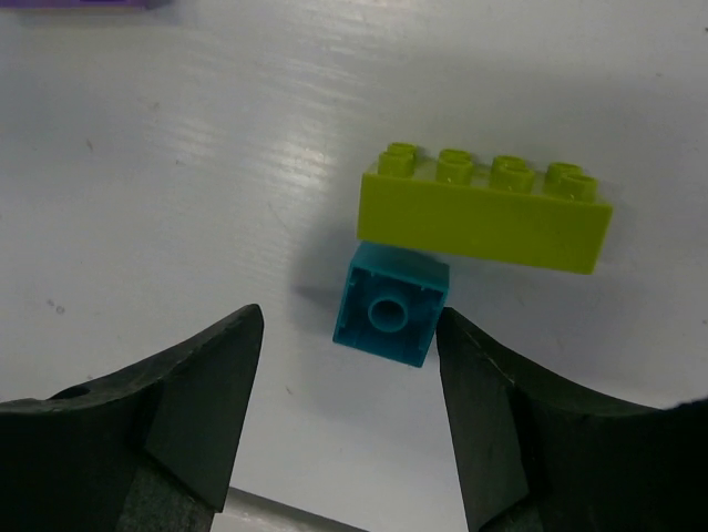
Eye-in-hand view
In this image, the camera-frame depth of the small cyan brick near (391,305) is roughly 14cm.
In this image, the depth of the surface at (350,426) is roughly 19cm.
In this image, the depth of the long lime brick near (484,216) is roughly 11cm.
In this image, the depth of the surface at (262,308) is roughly 17cm.
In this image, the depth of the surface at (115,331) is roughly 20cm.
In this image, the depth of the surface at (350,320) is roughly 14cm.
